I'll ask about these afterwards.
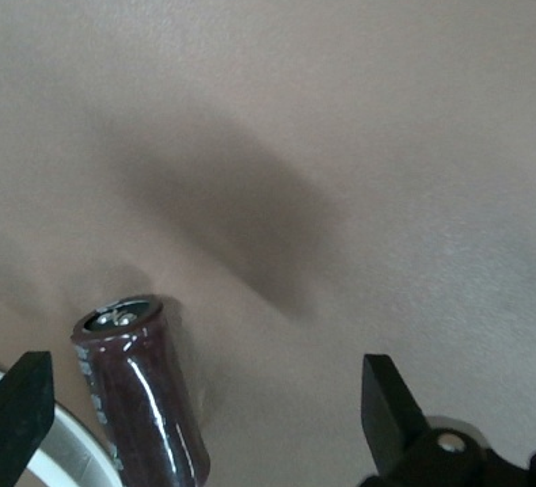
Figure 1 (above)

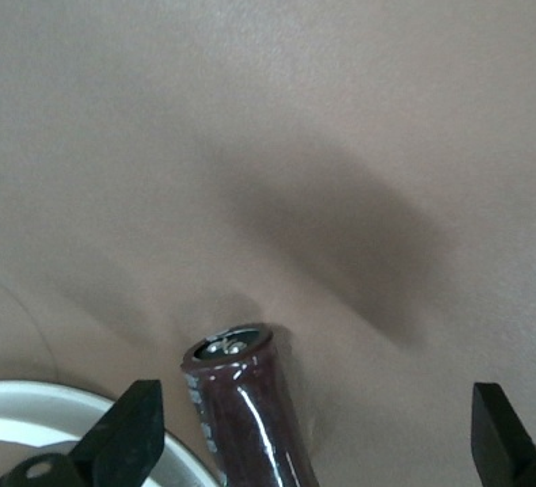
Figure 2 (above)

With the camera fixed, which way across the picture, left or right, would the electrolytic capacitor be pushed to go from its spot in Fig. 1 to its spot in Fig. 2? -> right
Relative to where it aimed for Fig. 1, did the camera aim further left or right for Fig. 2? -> left
